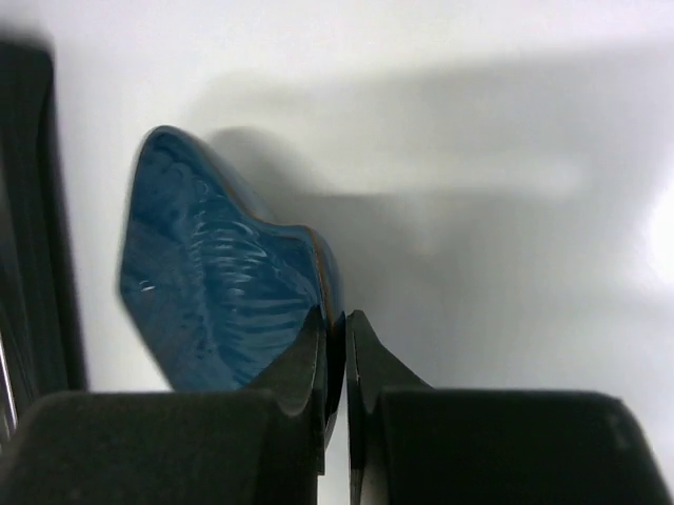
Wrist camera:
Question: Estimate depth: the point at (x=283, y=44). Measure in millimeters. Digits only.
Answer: 195

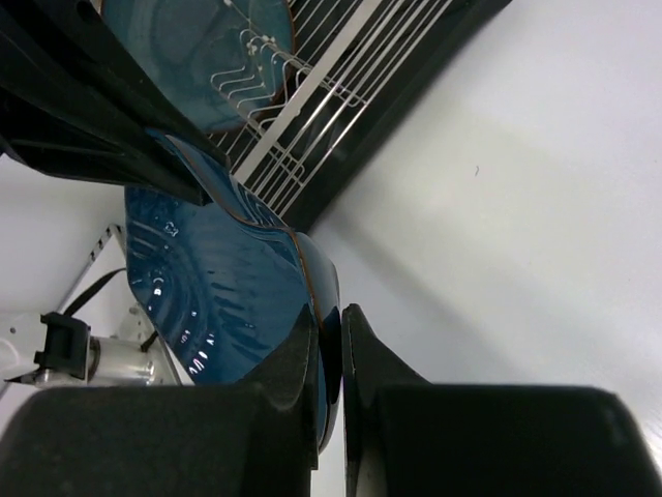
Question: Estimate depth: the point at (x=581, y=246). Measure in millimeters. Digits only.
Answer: 312

